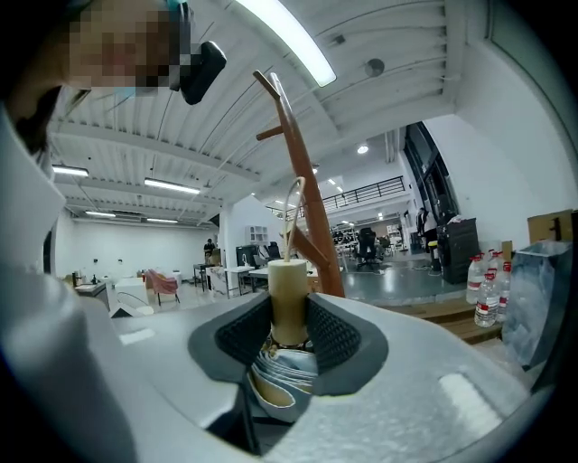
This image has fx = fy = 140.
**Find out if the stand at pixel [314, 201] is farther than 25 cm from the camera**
Nope

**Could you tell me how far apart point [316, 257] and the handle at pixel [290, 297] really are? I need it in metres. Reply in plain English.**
In the real scene, point [316, 257] and the handle at pixel [290, 297] are separated by 0.064 m, point to point.

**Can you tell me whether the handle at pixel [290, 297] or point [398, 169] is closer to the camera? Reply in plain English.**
Depth-wise, of the handle at pixel [290, 297] and point [398, 169], the nearer is the handle at pixel [290, 297].

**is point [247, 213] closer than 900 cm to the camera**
Yep

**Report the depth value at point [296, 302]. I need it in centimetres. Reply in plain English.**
The camera sees point [296, 302] at a depth of 9.4 cm.

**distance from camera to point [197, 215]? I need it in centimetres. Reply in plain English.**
Along the camera's viewing axis, point [197, 215] is 464.0 cm out.

